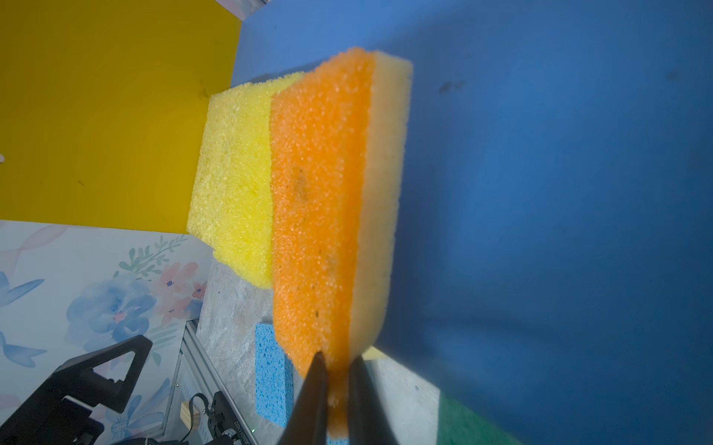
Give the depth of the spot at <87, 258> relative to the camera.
The spot at <87, 258> sits about 0.450 m away.
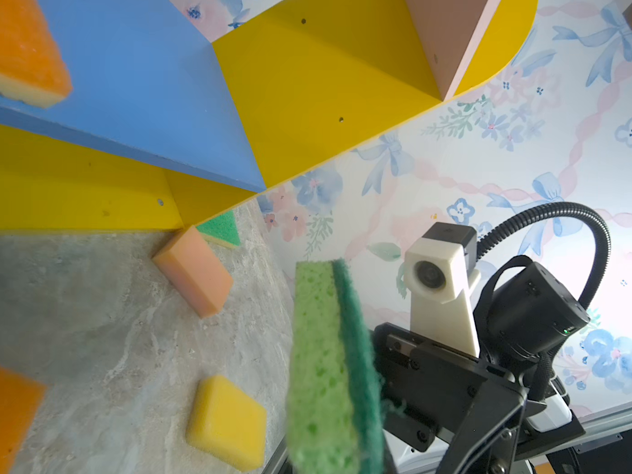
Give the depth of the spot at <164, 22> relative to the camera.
The spot at <164, 22> sits about 0.326 m away.
